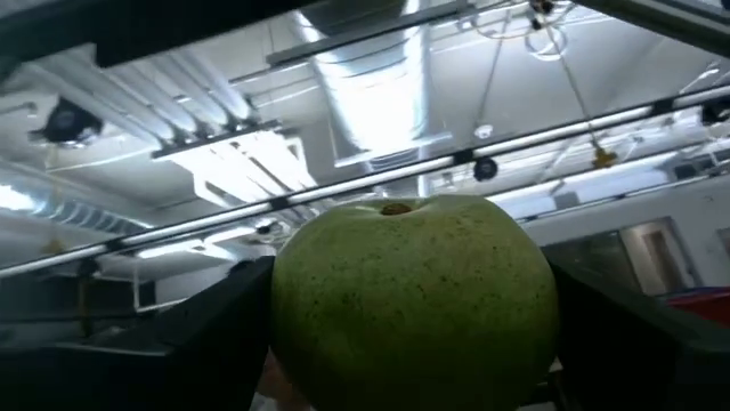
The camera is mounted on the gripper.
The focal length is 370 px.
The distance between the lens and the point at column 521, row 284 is 7.9 centimetres.
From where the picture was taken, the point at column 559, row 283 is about 8.8 centimetres away.
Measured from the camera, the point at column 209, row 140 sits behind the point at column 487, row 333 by 234.7 centimetres.
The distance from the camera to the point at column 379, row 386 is 7.7 centimetres.
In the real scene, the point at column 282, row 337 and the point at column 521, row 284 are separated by 5.5 centimetres, point to point.
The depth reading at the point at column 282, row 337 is 8.6 centimetres.
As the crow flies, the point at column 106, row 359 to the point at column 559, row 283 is 9.0 centimetres.
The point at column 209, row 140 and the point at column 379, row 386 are 261.5 centimetres apart.
